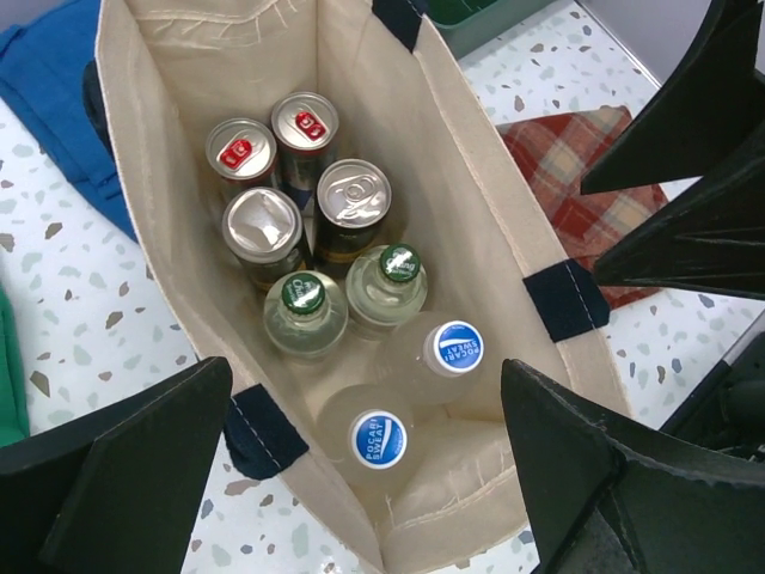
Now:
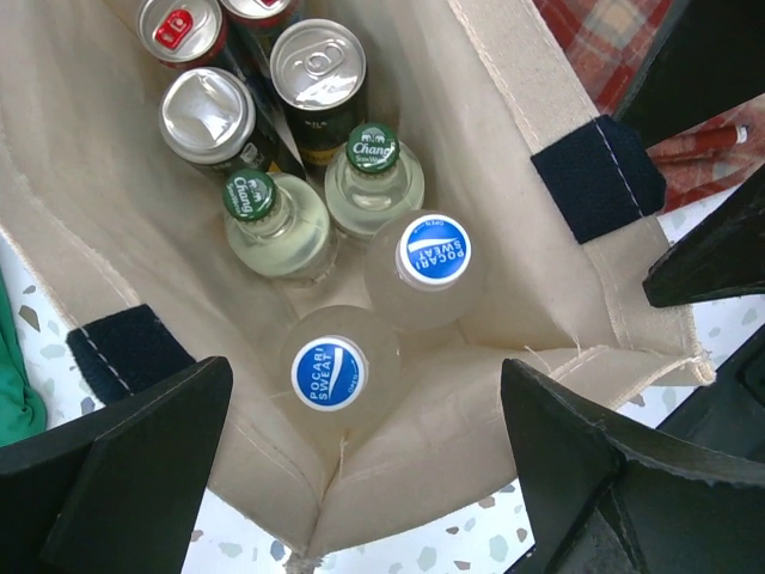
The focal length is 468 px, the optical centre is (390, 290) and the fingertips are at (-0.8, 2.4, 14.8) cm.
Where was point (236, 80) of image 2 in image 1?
[288, 199]
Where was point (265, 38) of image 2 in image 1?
[302, 163]
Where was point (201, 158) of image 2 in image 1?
[255, 258]
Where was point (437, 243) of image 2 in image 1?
[460, 342]
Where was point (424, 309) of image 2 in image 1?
[437, 389]
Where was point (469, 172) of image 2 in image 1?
[475, 285]
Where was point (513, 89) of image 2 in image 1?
[512, 232]
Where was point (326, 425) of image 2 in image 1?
[376, 481]
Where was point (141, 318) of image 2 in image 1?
[261, 394]
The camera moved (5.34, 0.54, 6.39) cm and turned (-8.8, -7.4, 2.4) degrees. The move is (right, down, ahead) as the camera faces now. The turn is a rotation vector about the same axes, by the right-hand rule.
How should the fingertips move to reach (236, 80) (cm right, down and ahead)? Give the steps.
Match in image 1: (288, 199)
Lens distortion: small
Corrected for the turn = (288, 199) rotated by (8.8, 7.4, -2.4) degrees = (342, 127)
Shift in x = 342 - 236 = 106 px
Pixels from centre = 342 - 390 = -48 px
Depth = (focal length * move right - pixels from centre * move ahead) / shift = (468 * 5.34 - (-48) * 6.39) / 106 = (2499.12 - (-306.72)) / 106 = 2805.84 / 106 = 26.5 cm
Right of the camera = (x - centre x) * depth / focal length = (236 - 390) * 26.5 / 468 = -8.7 cm
Down from the camera = (y - centre y) * depth / focal length = (80 - 290) * 26.5 / 468 = -11.9 cm
Offset = (right, down, depth) - fingertips = (-8.7, -11.9, 26.5) - (-0.8, 2.4, 14.8) = (-7.9, -14.3, 11.7) cm
Between the fingers? no
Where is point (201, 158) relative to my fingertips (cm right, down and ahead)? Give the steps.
Match in image 1: (255, 258)
Lens distortion: small
Corrected for the turn = (255, 258) rotated by (8.8, 7.4, -2.4) degrees = (314, 191)
Shift in x = 314 - 201 = 113 px
Pixels from centre = 314 - 390 = -76 px
Depth = (focal length * move right - pixels from centre * move ahead) / shift = (468 * 5.34 - (-76) * 6.39) / 113 = (2499.12 - (-485.64)) / 113 = 2984.76 / 113 = 26.4 cm
Right of the camera ~ -10.8 cm
Down from the camera ~ -7.6 cm
Offset = (right, down, depth) - fingertips = (-10.8, -7.6, 26.4) - (-0.8, 2.4, 14.8) = (-10.0, -10.0, 11.6) cm
Between the fingers? no
